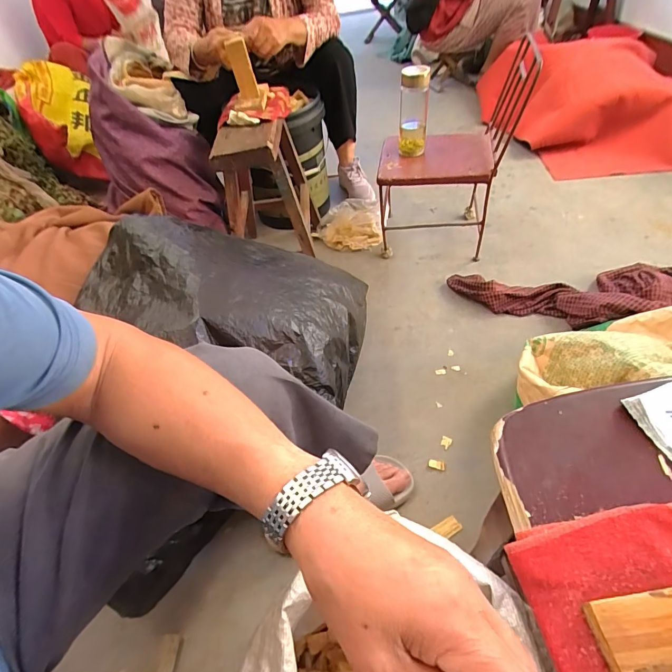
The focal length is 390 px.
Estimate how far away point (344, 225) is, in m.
1.27
